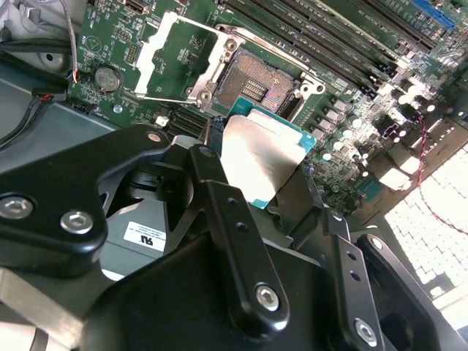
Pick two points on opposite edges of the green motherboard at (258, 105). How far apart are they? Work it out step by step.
True size: about 30.5 cm
Opposite edges: (74, 105), (426, 105)
Size in pixels = 426 - 74 = 352 px
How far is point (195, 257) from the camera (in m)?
0.071
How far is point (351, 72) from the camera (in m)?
0.232
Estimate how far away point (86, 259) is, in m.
0.060
